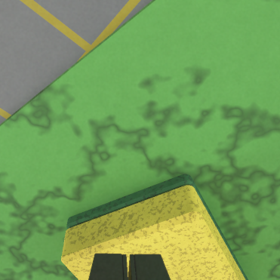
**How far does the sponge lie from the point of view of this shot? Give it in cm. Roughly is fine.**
Approx. 14 cm.

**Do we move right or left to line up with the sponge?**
Right.

